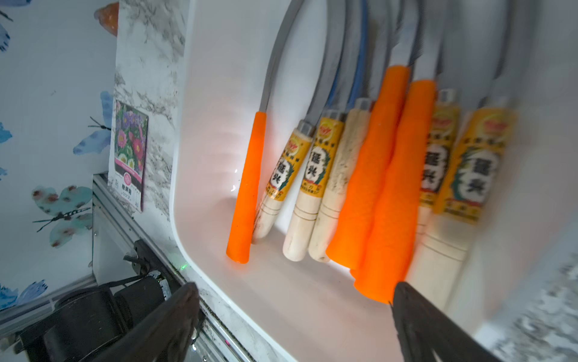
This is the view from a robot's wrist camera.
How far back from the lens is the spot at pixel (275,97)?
Depth: 210 mm.
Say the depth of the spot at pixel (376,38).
That's 154 mm.
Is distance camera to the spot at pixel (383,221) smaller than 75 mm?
No
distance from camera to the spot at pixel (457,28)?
129 mm, roughly.
